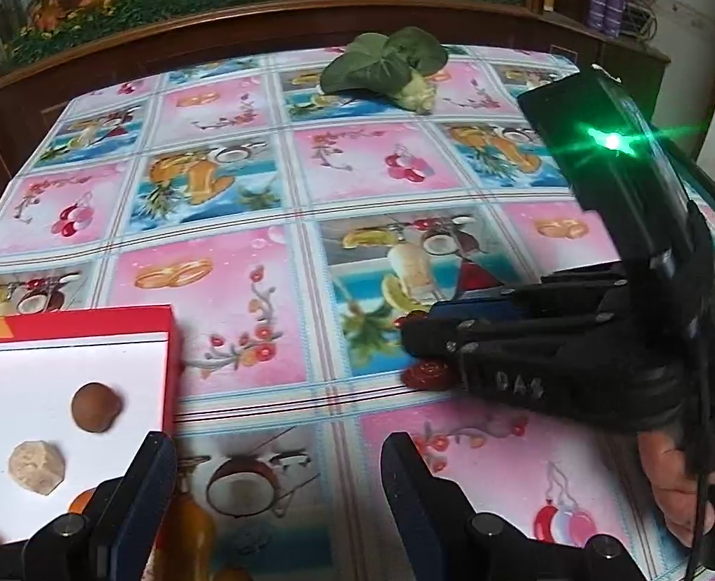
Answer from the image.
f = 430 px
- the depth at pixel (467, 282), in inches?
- 10.6 inches.
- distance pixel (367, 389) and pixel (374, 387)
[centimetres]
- 0.4 centimetres.
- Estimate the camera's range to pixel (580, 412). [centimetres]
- 11.3 centimetres.
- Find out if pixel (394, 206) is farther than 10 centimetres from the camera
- Yes.
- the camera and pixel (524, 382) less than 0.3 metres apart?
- Yes.
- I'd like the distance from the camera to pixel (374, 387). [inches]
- 8.5 inches.
